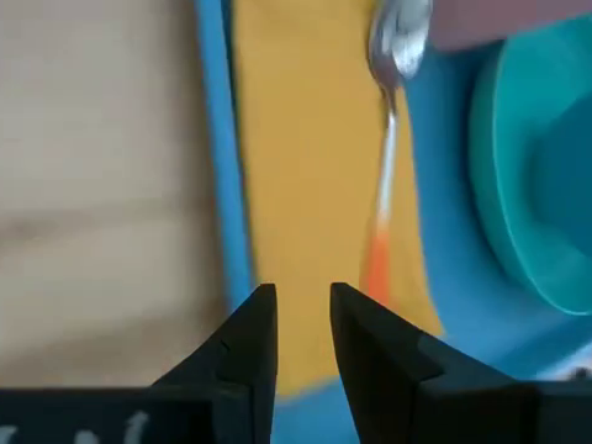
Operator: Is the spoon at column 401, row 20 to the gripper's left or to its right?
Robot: right
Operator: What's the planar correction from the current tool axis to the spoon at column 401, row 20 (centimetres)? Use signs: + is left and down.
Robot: [-7.0, -9.0]
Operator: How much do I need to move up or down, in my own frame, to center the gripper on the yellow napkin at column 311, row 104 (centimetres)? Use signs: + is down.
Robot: -4.4
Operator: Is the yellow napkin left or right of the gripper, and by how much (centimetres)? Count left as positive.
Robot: -1.5
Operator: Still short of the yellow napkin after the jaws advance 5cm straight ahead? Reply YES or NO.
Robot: YES
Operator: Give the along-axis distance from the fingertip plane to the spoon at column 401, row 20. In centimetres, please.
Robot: 16.2
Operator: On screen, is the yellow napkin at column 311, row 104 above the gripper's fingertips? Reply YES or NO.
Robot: YES
